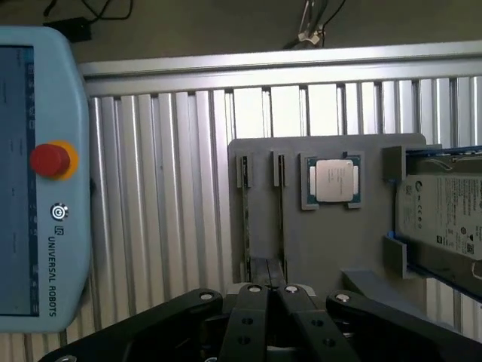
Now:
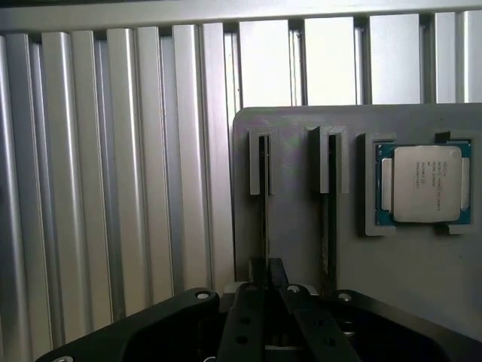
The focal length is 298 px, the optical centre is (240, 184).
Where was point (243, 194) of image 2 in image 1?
[234, 188]
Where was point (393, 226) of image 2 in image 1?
[317, 204]
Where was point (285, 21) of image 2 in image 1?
[260, 88]
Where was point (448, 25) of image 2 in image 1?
[352, 90]
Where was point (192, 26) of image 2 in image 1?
[207, 91]
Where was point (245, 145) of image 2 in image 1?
[234, 162]
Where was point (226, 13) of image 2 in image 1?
[226, 84]
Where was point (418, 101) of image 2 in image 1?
[336, 133]
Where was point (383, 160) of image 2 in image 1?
[311, 167]
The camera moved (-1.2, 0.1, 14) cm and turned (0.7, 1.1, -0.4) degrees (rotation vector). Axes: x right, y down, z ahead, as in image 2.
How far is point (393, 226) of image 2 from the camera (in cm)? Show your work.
Same point in image 1: (317, 204)
Lens distortion: small
With the camera's turn undone = (317, 204) rotated by (-0.7, -1.1, 0.4) degrees = (311, 208)
Shift in x = 311 - 393 = -82 px
Pixels from centre = 311 - 240 = 71 px
Depth = (focal length * move right - pixels from centre * move ahead) / shift = (298 * (-1.2) - 71 * 14) / (-82) = (-357.6 - 994) / (-82) = -1351.6 / (-82) = 16.5 cm
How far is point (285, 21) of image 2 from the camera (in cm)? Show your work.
Same point in image 1: (260, 88)
Lens distortion: small
With the camera's turn undone = (260, 88) rotated by (-0.7, -1.1, 0.4) degrees = (255, 92)
Shift in y = 92 - 21 = 71 px
Pixels from centre = 92 - 184 = -92 px
Depth = (focal length * move down - pixels from centre * move ahead) / shift = (298 * 0.1 - (-92) * 14) / 71 = (29.8 - (-1288)) / 71 = 1317.8 / 71 = 18.6 cm
